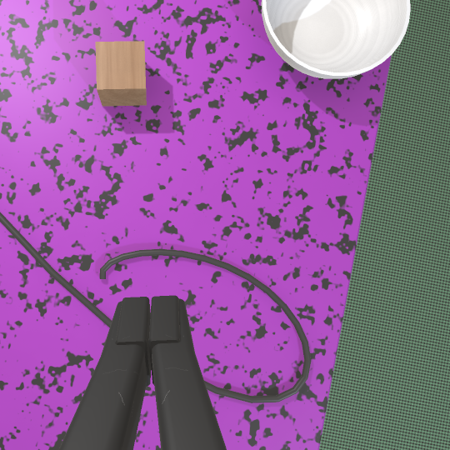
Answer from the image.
In gripper-forward terms, how far away is the block from the tips, in centimetres? Leave out the unit. 26.8
depth from camera for the bowl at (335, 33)
I need it in centimetres. Leave out the unit. 40.8
Do we move right or left to line up with the bowl? right
